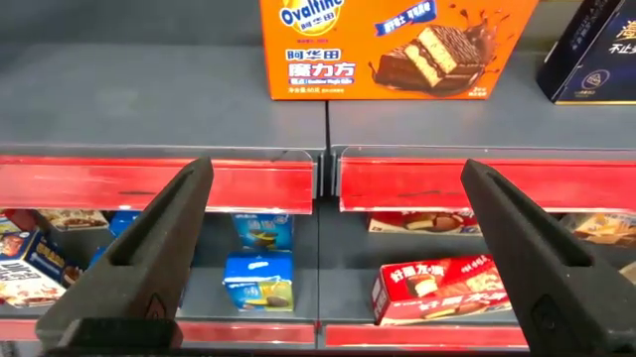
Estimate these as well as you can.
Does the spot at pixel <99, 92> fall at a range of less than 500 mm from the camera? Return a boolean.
true
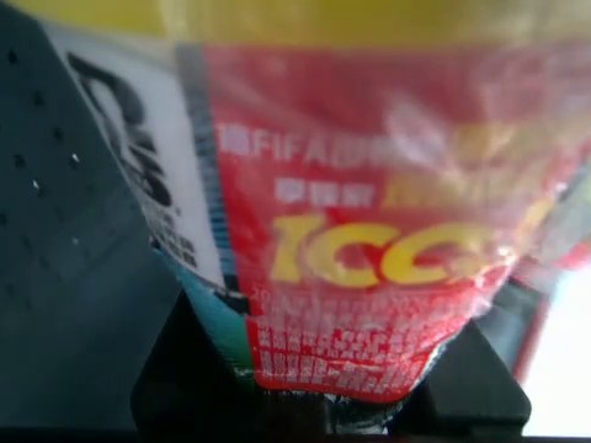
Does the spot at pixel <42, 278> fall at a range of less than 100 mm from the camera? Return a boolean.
false
